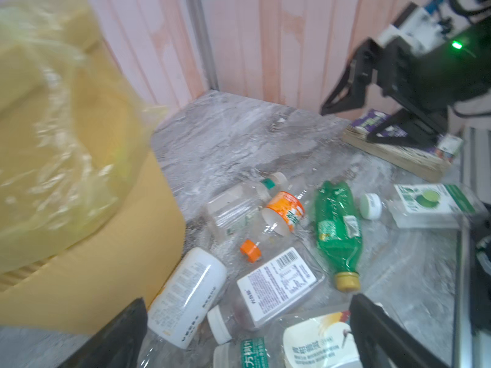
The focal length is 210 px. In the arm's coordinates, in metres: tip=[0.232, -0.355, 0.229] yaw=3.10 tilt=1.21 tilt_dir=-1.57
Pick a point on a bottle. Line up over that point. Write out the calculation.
Bottle: at (233, 207)
Spot straight below the gripper: (273, 356)
Offset right in the picture ≈ -0.045 m
Offset up in the picture ≈ 0.170 m
Picture right, in the arm's axes = (cos(yaw), sin(yaw)) = (cos(3.10), sin(3.10)) = (-0.999, 0.042)
Picture up, in the arm's axes = (-sin(yaw), cos(yaw)) = (-0.042, -0.999)
Move = offset right × picture right + offset up × picture up = -0.045 × (-0.999, 0.042) + 0.170 × (-0.042, -0.999) = (0.038, -0.172) m
Target = tip + move = (0.232, -0.355) + (0.038, -0.172) = (0.270, -0.527) m
Length of the move = √(0.038² + (-0.172)²) = 0.176 m
Lined up before the move (within 0.02 m)? 0.176 ≥ 0.02, so no
